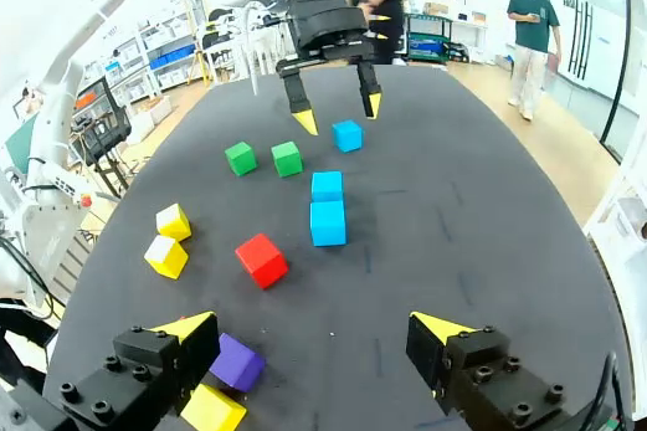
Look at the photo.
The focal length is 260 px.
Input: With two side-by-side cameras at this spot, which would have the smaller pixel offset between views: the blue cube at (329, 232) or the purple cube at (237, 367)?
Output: The blue cube
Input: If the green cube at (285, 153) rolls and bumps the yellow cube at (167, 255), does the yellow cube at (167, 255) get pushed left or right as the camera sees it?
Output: Left
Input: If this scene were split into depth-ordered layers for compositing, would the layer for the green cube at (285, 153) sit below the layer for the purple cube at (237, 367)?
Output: Yes
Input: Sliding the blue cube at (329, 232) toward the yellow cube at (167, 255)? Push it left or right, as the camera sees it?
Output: Left
